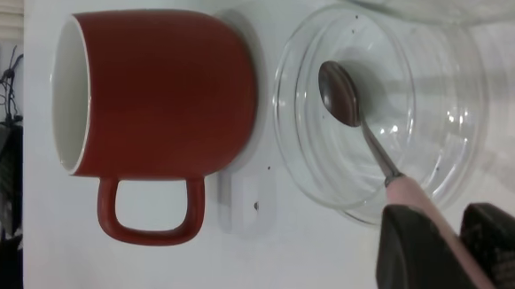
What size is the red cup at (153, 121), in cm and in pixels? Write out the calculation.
Real size ≈ 12.2 cm
Opposite edges: (153, 11), (153, 245)
Size in the image = 245 - 11 = 234 px
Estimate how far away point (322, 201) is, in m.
0.238
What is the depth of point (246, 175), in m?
0.292
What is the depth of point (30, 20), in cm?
81.1
